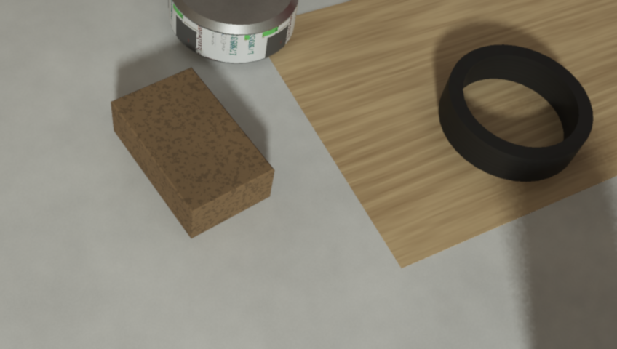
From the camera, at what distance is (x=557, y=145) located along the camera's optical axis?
0.474 m

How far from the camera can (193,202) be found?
0.409 metres

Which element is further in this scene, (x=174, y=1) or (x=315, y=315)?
(x=174, y=1)

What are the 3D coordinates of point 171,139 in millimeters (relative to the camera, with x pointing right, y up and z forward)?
(-77, 20, 430)

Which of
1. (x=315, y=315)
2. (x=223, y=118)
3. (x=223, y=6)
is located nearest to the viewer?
(x=315, y=315)

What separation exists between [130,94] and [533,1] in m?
0.318

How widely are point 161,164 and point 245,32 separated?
110mm

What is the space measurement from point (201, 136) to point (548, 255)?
21.5cm

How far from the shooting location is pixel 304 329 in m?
0.409

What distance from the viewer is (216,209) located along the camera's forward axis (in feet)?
1.382

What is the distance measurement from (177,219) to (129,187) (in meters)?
0.035

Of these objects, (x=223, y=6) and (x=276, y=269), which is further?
(x=223, y=6)

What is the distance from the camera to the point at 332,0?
1.819 feet

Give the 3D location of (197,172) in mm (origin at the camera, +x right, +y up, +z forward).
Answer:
(-60, 1, 420)

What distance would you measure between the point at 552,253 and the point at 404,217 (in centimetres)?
9.0

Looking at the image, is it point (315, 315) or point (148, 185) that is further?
point (148, 185)

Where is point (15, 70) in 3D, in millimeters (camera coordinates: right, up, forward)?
(-182, 65, 479)

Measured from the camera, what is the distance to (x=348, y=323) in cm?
41.4

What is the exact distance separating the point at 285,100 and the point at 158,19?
106 mm

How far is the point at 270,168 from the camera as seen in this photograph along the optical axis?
16.88 inches

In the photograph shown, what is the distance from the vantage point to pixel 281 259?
1.413 feet

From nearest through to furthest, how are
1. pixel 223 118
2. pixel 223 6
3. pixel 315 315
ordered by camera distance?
pixel 315 315 < pixel 223 118 < pixel 223 6

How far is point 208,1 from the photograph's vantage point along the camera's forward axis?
48.6cm
